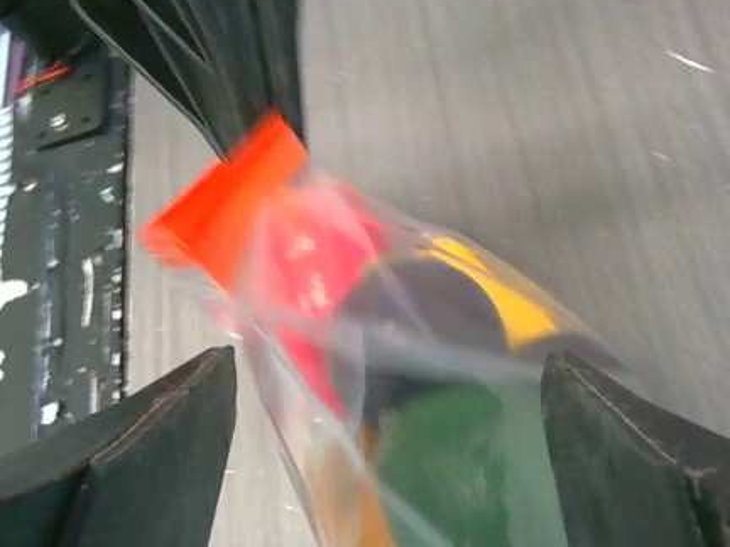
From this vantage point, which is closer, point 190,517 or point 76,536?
point 76,536

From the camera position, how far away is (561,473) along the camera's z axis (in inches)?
5.15

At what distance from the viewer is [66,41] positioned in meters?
0.526

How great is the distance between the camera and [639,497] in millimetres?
89

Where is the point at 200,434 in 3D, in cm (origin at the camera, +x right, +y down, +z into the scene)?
(-3.1, 3.0, 12.4)

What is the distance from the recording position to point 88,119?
1.670 ft

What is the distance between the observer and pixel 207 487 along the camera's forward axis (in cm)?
12.9

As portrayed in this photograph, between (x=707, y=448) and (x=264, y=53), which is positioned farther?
(x=264, y=53)

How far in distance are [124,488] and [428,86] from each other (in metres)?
0.370

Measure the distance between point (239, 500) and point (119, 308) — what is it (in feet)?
0.520

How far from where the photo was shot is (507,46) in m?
0.412

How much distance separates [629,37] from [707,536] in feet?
1.240

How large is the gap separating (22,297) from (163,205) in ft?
0.400

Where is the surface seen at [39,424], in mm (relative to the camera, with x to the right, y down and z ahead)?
(-212, 99, 439)

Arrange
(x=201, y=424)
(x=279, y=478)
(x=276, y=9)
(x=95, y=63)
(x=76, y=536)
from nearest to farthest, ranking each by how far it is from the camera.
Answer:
(x=76, y=536) < (x=201, y=424) < (x=276, y=9) < (x=279, y=478) < (x=95, y=63)

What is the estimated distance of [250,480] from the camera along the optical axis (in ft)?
1.239

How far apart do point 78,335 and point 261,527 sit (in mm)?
189

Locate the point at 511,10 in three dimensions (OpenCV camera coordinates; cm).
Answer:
(9.3, -16.7, 42.0)

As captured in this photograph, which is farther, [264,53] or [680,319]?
[680,319]

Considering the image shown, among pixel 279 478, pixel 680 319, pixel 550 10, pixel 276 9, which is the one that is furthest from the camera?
pixel 550 10

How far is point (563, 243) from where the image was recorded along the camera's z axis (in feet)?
1.180

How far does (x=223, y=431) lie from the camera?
0.466 feet

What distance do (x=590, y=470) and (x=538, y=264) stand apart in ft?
0.849
